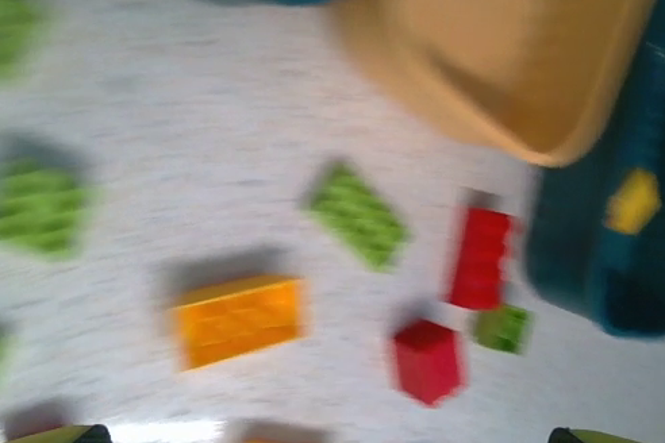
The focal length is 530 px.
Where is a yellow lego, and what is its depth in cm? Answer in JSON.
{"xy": [230, 319], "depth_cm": 24.5}
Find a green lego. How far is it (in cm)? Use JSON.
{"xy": [343, 204], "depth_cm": 27.9}
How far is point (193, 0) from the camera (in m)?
0.23
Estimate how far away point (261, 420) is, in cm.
28.8
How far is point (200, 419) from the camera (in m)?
0.27
